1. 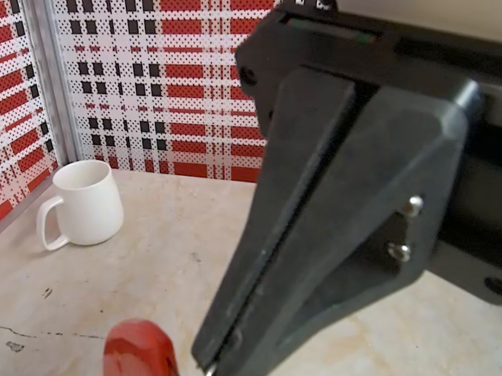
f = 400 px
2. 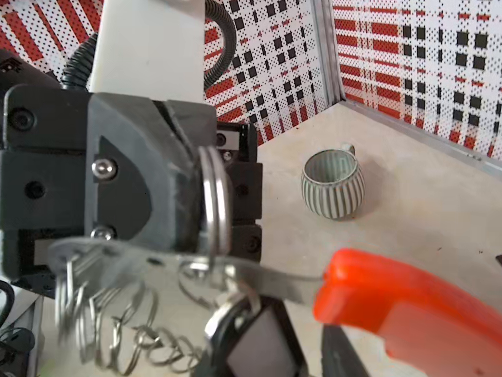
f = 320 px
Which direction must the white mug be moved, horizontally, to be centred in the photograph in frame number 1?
Right

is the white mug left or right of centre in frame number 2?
Right

